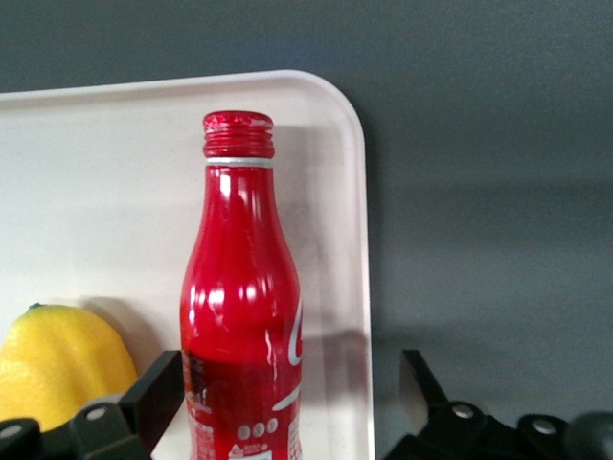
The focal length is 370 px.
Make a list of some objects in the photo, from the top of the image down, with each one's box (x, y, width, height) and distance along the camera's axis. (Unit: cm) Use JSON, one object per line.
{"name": "white tray", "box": [0, 71, 375, 389], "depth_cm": 19.0}
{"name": "red bottle", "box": [180, 111, 122, 349], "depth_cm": 13.5}
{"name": "yellow lemon", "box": [0, 304, 137, 127], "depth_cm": 15.3}

